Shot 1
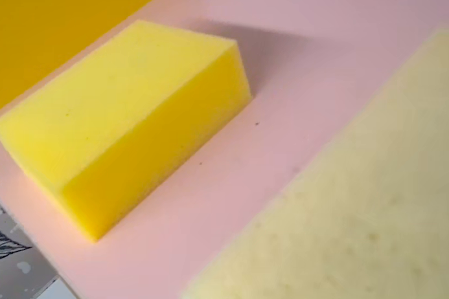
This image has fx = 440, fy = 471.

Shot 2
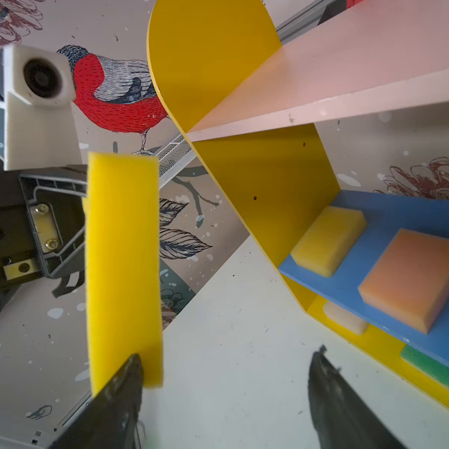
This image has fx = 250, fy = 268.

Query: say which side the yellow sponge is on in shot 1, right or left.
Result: Left.
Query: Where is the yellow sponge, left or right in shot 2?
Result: Right.
